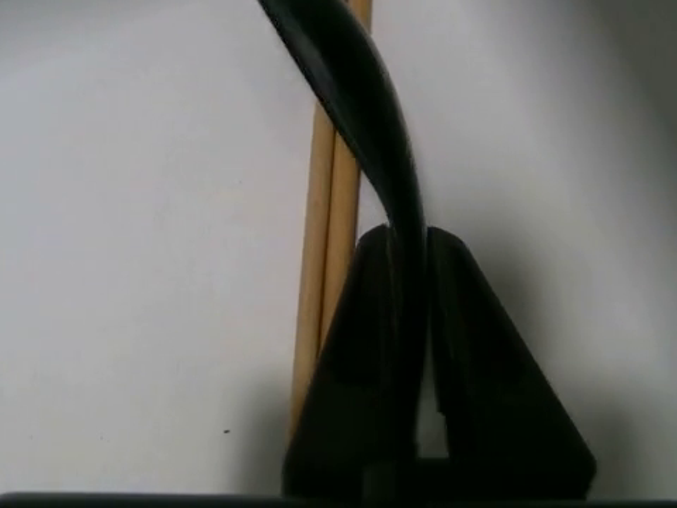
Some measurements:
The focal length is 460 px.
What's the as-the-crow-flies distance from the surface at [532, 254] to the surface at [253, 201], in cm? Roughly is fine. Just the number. 8
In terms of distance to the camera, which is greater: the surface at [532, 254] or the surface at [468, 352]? surface at [532, 254]
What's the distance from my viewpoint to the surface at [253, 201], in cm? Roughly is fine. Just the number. 13
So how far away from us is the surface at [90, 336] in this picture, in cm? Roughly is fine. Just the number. 13
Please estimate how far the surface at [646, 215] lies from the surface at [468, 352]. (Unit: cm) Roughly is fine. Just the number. 8
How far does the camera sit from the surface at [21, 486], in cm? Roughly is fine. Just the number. 13
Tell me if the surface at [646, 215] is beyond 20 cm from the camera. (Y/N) N.
